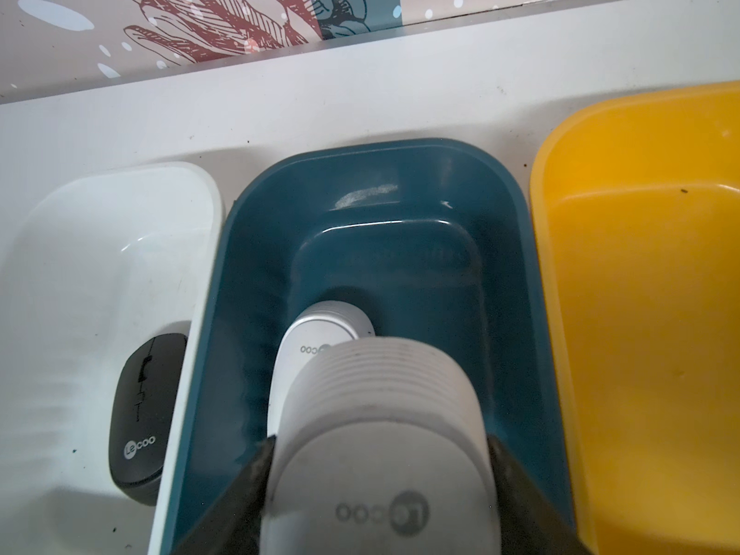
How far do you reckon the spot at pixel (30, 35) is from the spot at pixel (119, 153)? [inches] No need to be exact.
8 in
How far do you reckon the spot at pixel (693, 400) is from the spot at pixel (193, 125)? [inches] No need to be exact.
17 in
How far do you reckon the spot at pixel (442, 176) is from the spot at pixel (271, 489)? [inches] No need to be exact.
6 in
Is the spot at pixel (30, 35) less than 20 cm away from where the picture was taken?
no
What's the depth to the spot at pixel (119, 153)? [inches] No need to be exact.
13 in
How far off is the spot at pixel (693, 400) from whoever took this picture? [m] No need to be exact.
0.16 m
